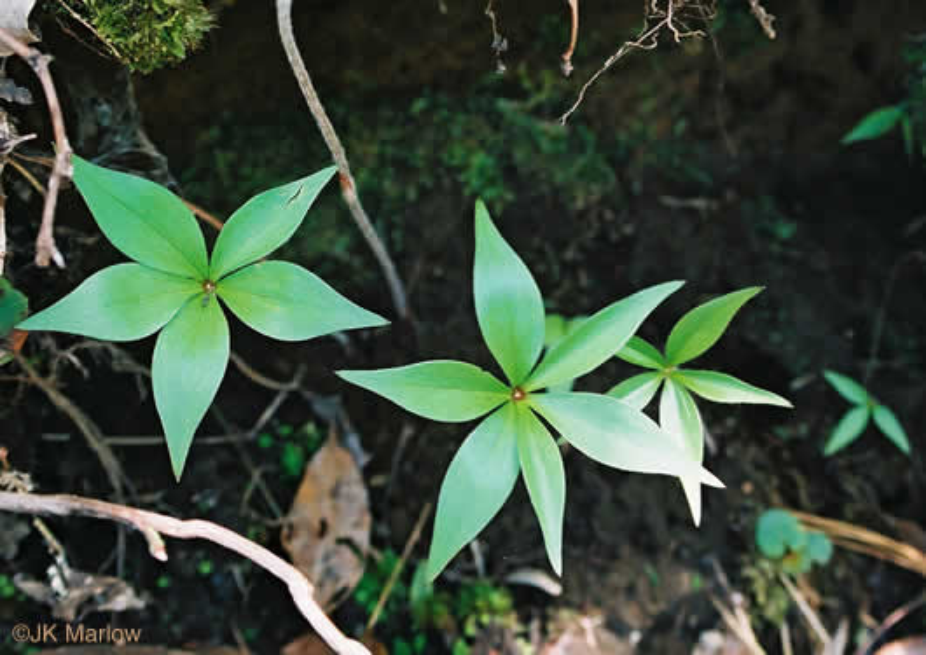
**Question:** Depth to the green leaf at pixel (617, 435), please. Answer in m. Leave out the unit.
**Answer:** 0.303

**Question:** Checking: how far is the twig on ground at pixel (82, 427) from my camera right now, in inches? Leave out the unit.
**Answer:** 15.4

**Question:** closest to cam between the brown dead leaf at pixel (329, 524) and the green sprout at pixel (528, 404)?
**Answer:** green sprout

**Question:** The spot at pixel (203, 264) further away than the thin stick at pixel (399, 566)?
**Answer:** no

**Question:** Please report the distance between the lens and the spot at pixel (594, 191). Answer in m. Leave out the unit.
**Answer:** 0.479

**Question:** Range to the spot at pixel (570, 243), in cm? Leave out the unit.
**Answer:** 47.6

